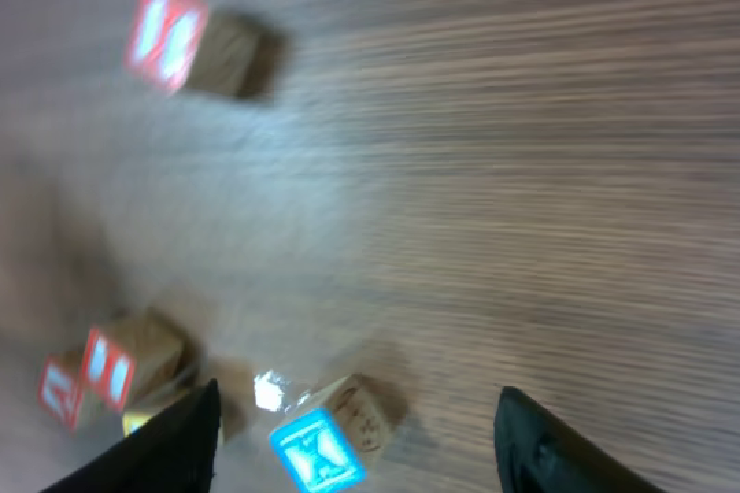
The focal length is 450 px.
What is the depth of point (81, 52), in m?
0.214
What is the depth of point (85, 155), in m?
0.225
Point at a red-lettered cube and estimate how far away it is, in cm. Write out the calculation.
Pixel: (134, 347)
Edge pixels: (109, 323), (151, 391)
Size in pixels = √((151 − 109)² + (391 − 323)²) = 80 px
Physical size ≈ 3.7 cm
Depth = focal length × physical size ÷ size in pixels = 450 × 3.7 ÷ 80 = 20.8 cm
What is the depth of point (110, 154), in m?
0.218
